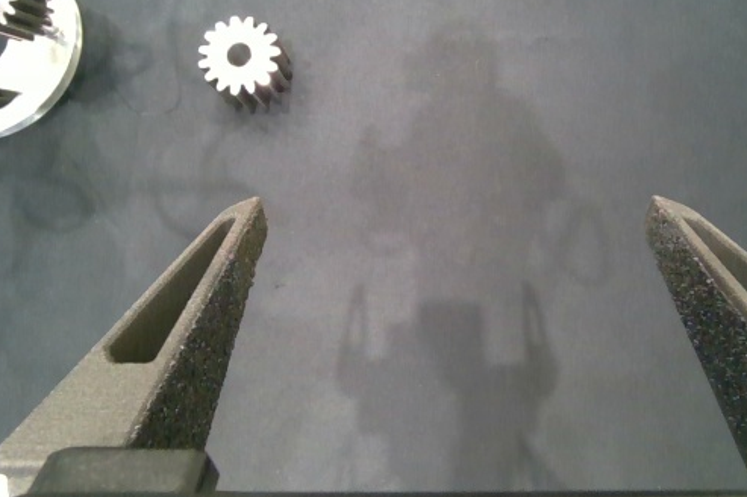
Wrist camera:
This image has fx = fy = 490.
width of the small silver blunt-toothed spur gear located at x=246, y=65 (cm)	5.2
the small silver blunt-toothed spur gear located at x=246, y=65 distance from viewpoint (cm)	29.5
